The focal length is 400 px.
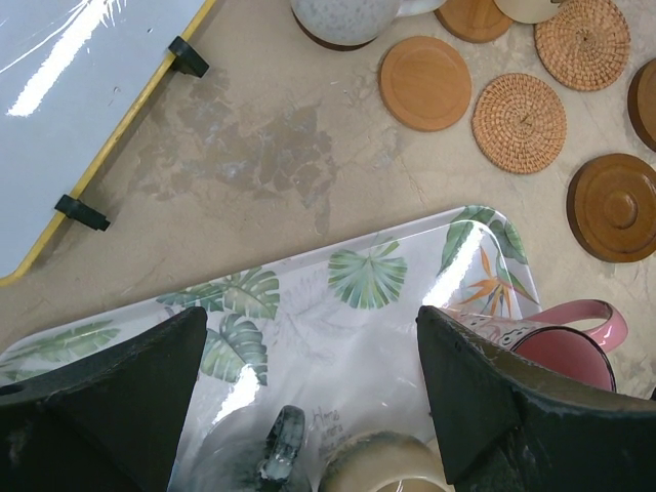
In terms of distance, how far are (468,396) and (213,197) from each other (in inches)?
11.36

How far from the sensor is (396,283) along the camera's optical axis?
35.3 cm

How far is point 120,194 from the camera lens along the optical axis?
1.070ft

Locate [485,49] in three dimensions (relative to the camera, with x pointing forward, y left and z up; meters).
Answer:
(0.387, -0.149, 0.196)

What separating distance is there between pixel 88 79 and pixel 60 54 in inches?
0.81

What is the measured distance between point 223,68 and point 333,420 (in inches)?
12.50

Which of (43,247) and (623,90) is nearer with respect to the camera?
(43,247)

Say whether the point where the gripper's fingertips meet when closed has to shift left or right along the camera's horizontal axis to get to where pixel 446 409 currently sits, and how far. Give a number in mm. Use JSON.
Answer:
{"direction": "right", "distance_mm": 40}

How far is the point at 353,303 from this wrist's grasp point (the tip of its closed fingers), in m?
0.200

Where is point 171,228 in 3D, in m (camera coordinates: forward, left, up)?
(0.331, 0.134, 0.018)

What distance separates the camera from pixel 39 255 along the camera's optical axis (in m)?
0.313

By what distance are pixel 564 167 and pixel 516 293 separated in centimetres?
13.8

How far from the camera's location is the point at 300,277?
34.0 cm

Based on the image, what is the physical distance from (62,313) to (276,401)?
0.608 feet

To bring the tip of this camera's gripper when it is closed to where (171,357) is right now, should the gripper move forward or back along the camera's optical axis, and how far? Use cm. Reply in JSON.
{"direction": "back", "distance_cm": 3.3}

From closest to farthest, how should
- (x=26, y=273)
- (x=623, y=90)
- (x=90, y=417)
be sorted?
1. (x=90, y=417)
2. (x=26, y=273)
3. (x=623, y=90)

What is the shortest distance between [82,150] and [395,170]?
253 millimetres

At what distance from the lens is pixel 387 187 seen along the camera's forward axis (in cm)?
36.3

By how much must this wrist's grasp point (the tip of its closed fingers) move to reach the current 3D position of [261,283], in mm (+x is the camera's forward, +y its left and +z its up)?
(186, 51, -4)

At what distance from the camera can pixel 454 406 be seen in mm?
106

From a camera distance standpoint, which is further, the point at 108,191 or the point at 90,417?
the point at 108,191

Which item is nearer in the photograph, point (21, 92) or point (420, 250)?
point (21, 92)

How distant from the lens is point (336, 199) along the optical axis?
35.5 centimetres

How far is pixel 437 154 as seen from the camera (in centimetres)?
37.3

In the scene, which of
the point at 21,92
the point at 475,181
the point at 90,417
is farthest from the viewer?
the point at 475,181

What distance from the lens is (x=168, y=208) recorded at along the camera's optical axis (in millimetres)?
332

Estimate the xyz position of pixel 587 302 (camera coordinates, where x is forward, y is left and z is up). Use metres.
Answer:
(0.294, -0.190, -0.040)
